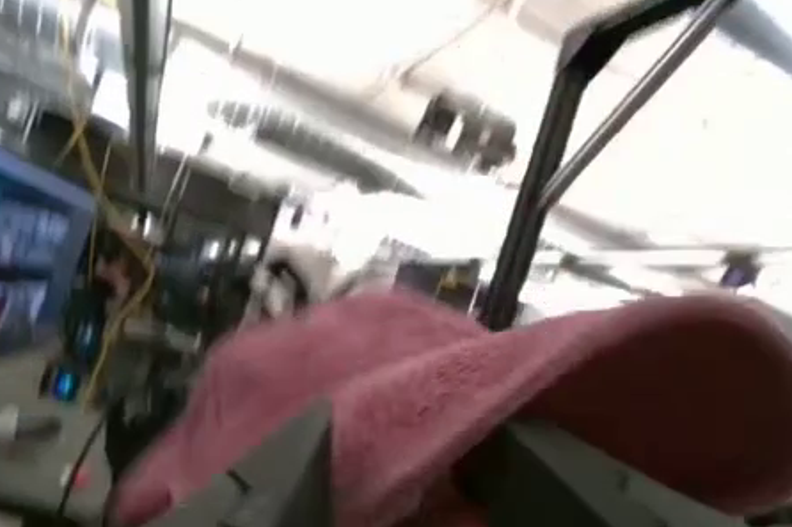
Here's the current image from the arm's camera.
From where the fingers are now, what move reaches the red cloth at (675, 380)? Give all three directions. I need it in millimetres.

43mm right, 14mm up, 12mm back

